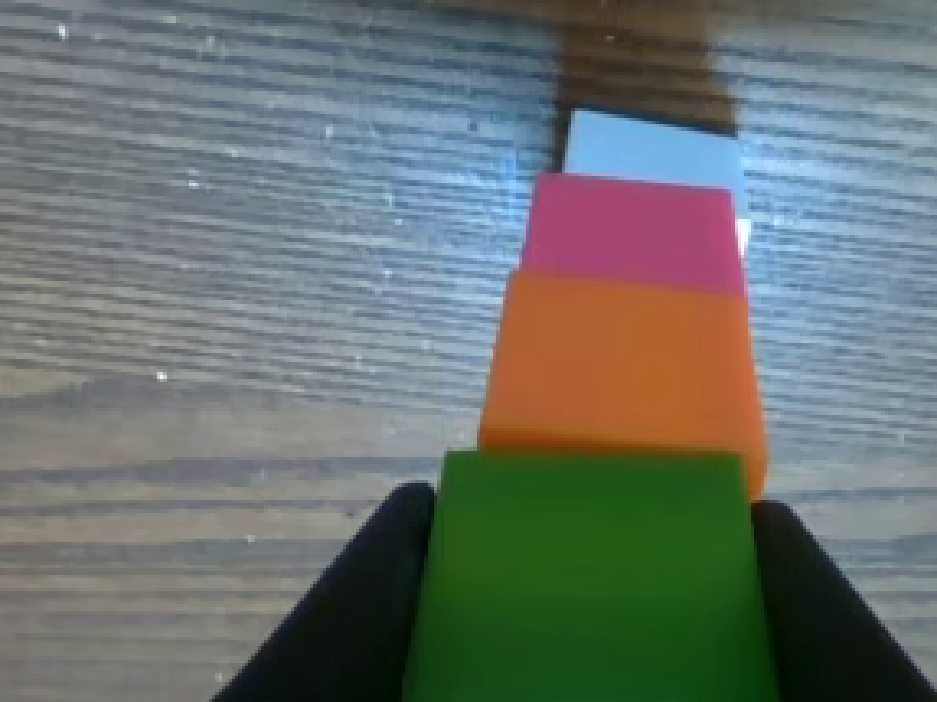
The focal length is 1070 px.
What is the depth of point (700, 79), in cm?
15.9
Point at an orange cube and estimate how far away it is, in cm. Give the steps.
Location: (625, 373)
Endpoints: (496, 352), (760, 400)
Size in the image = sqrt((760 - 496)**2 + (400 - 352)**2) = 268 px
True size ~ 2.5 cm
Distance = focal length * true size / size in the image = 1070 * 2.5 / 268 = 10.0 cm
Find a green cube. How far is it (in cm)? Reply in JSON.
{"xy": [586, 566], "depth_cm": 8.1}
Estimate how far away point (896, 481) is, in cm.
19.6
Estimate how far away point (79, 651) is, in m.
0.230
